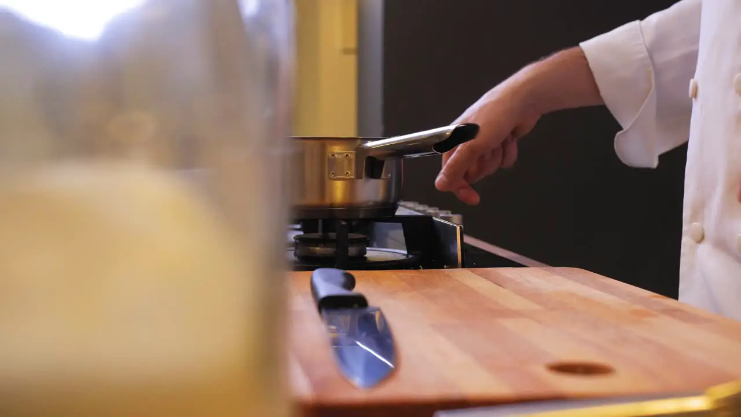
the burner cap longest visible dimension = 10 cm
true distance the burner cap located at x=328, y=245 to the stainless steel pot located at x=362, y=171 = 11 cm
the burner cap camera range = 136 cm
lens-to-stainless steel pot distance = 135 cm
